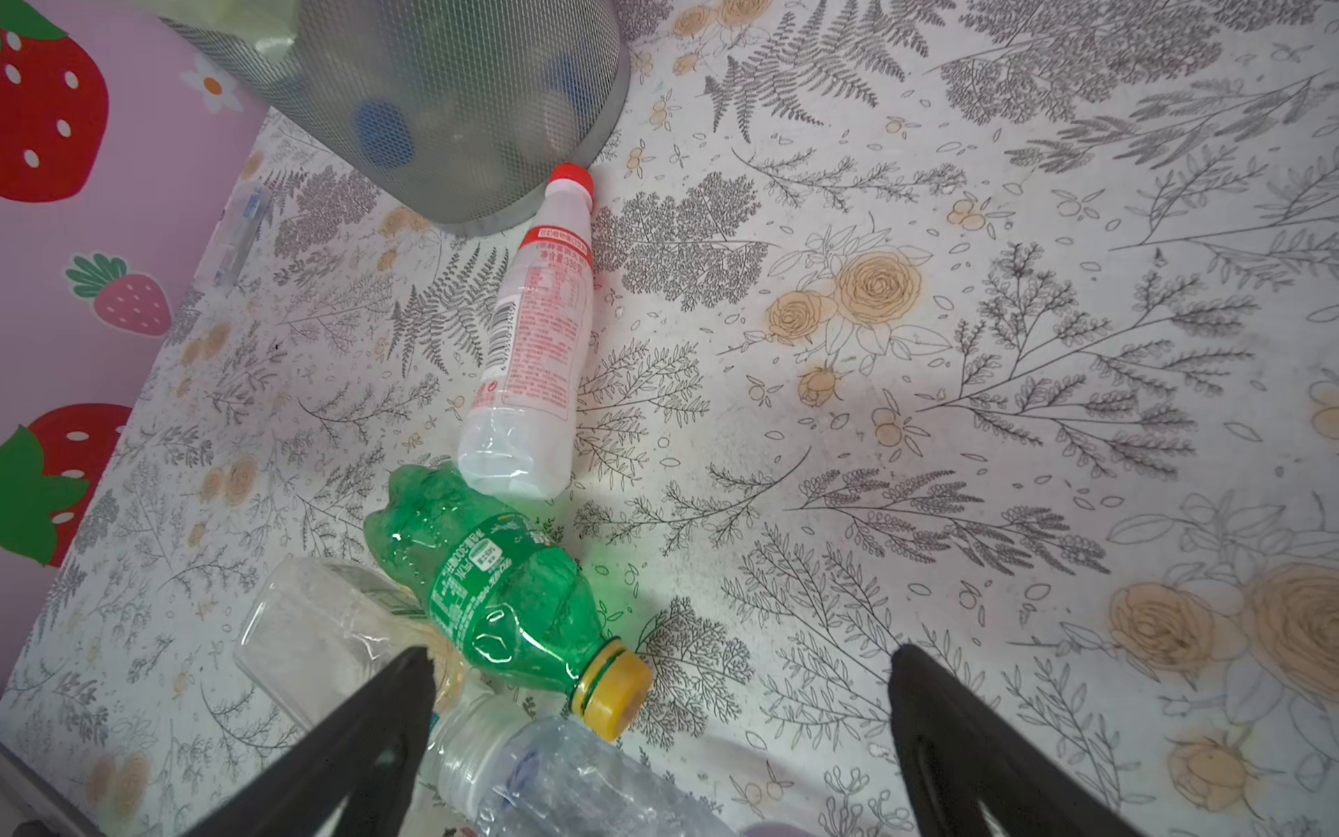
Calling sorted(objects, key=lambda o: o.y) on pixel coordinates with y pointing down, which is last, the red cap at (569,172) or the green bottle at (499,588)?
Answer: the green bottle
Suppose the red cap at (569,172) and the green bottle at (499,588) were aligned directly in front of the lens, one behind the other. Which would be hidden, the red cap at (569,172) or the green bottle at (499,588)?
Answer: the red cap
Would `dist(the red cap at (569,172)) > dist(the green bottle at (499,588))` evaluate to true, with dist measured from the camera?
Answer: yes
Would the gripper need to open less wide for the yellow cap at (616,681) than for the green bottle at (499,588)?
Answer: yes
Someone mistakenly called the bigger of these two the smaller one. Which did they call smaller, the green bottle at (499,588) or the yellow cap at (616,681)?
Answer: the green bottle
